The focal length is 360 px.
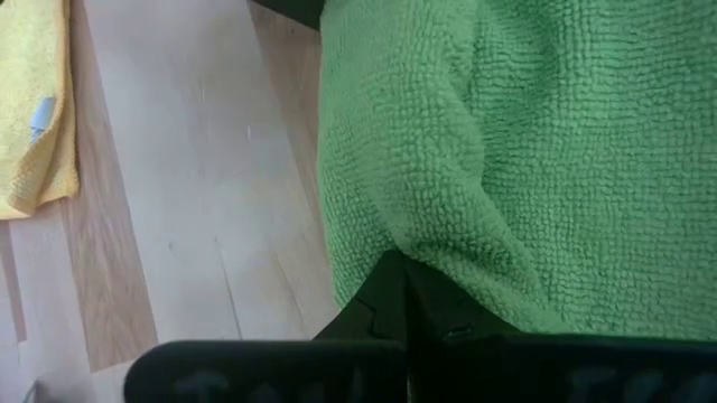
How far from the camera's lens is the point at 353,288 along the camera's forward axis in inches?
4.36

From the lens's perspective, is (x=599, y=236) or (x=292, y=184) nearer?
(x=599, y=236)

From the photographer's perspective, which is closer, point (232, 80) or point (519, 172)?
point (519, 172)

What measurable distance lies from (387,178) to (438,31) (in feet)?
0.137

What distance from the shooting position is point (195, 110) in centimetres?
14.3

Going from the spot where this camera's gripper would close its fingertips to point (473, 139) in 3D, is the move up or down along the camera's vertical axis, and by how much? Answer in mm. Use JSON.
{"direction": "up", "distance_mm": 36}

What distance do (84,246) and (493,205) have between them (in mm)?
175

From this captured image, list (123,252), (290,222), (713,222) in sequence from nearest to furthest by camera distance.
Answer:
(713,222), (290,222), (123,252)

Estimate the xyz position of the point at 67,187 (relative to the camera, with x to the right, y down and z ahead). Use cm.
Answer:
(-13.5, -0.7, 16.8)

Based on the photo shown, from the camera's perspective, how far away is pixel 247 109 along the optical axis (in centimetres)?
13.4

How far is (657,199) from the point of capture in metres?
0.095

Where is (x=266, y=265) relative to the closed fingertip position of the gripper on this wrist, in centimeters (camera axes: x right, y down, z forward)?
(-4.3, 0.4, 1.9)

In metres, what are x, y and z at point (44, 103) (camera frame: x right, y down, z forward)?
(-0.148, -0.047, 0.170)

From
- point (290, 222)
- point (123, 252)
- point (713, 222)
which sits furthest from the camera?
point (123, 252)

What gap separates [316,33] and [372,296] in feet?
0.315

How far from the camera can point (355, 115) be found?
10.7 centimetres

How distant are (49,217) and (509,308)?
0.205 m

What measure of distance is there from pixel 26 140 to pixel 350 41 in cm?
16.8

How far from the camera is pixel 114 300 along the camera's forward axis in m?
0.155

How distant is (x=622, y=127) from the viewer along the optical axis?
0.324ft

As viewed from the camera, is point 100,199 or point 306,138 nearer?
point 306,138

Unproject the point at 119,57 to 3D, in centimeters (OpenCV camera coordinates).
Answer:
(-10.6, -6.5, 16.0)

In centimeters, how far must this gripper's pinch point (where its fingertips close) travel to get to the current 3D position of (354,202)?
2.2

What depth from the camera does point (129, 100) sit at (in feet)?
0.514

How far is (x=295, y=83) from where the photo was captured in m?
0.128

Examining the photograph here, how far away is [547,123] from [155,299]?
15.6 centimetres

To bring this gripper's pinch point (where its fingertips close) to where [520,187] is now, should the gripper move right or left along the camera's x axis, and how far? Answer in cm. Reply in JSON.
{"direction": "right", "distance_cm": 3.7}
